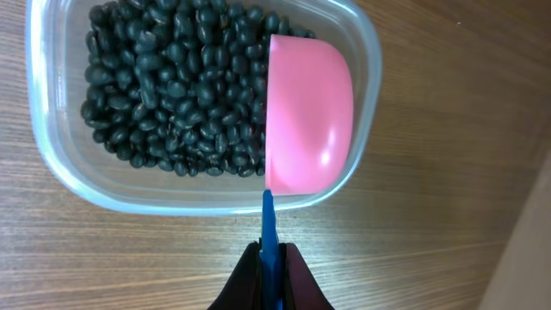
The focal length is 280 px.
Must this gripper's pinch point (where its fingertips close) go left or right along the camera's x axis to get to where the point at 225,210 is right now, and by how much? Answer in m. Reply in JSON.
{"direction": "left", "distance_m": 0.025}

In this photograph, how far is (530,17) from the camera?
0.300 meters

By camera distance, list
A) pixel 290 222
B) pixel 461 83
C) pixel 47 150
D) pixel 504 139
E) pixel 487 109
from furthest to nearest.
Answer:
pixel 504 139, pixel 487 109, pixel 461 83, pixel 290 222, pixel 47 150

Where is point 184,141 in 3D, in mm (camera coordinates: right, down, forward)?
(-48, -7, 152)

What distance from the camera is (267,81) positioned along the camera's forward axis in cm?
15.1

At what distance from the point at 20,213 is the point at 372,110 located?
0.228 metres

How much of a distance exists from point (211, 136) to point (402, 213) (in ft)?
0.839

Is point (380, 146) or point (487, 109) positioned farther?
point (487, 109)

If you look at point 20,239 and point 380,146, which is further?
point 380,146

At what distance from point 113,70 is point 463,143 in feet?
1.158

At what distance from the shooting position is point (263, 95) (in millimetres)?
152

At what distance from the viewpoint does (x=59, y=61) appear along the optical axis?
0.351ft

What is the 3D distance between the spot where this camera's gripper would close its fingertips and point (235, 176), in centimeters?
7.6

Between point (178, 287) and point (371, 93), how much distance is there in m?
0.215

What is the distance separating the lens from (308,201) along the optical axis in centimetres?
17.0

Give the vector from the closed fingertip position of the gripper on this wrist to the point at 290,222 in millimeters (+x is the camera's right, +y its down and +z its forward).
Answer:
(17, 28, 165)

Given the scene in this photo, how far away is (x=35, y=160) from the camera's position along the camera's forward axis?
17.1 cm

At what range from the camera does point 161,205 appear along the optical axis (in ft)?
0.437

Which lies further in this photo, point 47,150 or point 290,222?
point 290,222

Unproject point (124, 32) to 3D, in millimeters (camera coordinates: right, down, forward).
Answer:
(-69, -57, 129)

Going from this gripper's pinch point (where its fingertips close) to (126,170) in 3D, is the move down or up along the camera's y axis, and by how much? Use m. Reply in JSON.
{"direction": "up", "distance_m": 0.027}

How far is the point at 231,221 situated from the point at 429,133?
0.224 m

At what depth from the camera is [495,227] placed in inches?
15.96

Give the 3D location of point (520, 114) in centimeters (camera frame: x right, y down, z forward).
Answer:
(31.0, -5.0, 34.6)

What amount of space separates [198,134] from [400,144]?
0.706 feet

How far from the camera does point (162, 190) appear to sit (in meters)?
0.139

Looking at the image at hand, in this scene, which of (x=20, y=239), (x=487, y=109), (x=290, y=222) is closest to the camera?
(x=20, y=239)
